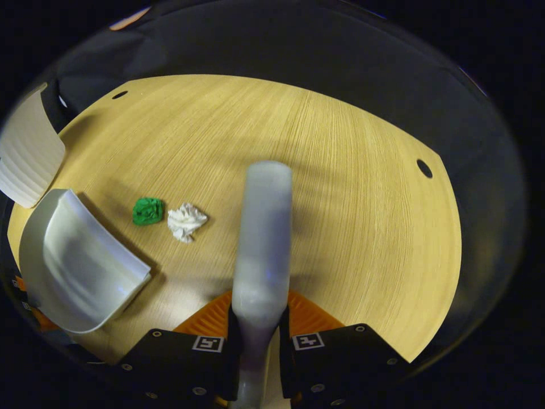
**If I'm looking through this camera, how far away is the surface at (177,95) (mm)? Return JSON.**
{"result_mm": 272}

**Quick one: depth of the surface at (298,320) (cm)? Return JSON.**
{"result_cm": 8.6}

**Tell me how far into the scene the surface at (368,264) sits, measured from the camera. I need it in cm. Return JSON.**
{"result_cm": 17.8}

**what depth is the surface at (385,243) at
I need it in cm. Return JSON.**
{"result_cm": 19.2}

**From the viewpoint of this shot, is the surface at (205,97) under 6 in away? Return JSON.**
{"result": false}

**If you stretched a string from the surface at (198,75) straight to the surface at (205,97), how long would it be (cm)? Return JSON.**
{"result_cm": 16.6}

